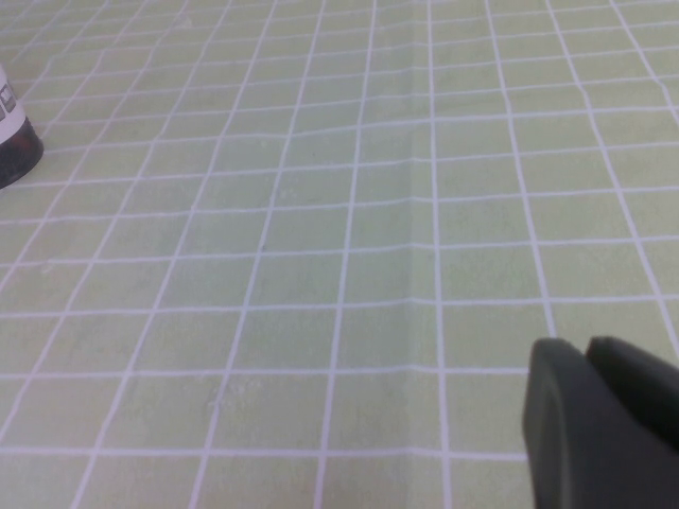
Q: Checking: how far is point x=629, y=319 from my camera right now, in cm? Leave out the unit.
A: 27.0
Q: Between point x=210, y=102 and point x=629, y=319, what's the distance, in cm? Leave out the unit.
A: 33.0
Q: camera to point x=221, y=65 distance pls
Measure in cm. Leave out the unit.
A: 52.0
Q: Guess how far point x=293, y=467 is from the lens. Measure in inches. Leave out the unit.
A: 9.7
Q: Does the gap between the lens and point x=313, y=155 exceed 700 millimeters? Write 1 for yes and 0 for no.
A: 0
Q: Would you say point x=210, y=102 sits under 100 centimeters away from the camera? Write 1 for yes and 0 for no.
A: 1
